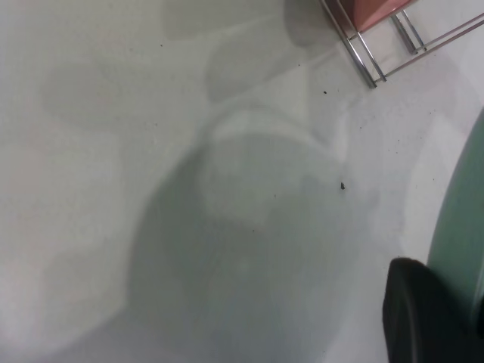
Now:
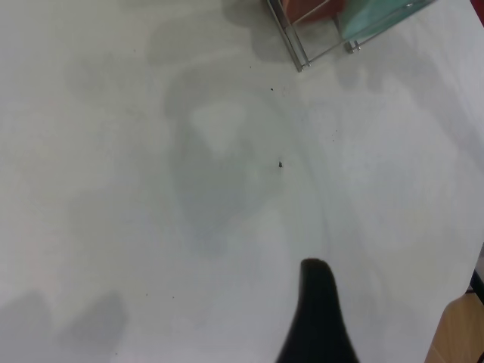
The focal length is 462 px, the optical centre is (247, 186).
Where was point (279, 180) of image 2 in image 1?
[342, 205]
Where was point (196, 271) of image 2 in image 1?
[254, 338]
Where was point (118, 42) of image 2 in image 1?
[139, 32]
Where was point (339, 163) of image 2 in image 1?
[404, 180]
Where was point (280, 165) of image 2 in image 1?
[342, 186]
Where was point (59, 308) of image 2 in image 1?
out of view
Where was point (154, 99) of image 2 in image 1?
[188, 107]
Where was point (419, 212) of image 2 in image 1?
out of view
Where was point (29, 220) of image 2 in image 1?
[25, 289]
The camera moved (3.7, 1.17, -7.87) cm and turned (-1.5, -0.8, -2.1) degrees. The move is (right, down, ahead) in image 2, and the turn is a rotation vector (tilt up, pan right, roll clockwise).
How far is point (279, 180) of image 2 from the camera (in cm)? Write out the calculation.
Same point in image 1: (342, 205)
Lens distortion: small
Corrected for the turn = (342, 205) rotated by (1.5, 0.8, 2.1) degrees = (348, 197)
Parallax in x = 348 - 279 = 69 px
Pixels from centre = 348 - 247 = 101 px
Depth = (focal length * move right - pixels from centre * move ahead) / parallax = (462 * 3.7 - 101 * (-7.87)) / 69 = (1709.4 - (-794.87)) / 69 = 2504.27 / 69 = 36.3 cm
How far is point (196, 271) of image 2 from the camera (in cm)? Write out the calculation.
Same point in image 1: (254, 338)
Lens distortion: small
Corrected for the turn = (254, 338) rotated by (1.5, 0.8, 2.1) degrees = (255, 325)
Parallax in x = 255 - 196 = 59 px
Pixels from centre = 255 - 247 = 8 px
Depth = (focal length * move right - pixels from centre * move ahead) / parallax = (462 * 3.7 - 8 * (-7.87)) / 59 = (1709.4 - (-62.96)) / 59 = 1772.36 / 59 = 30.0 cm
